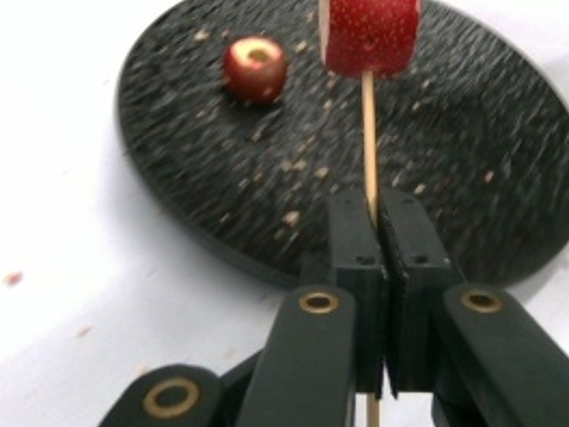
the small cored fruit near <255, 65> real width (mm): 26
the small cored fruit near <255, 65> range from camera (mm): 202
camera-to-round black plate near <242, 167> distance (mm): 186
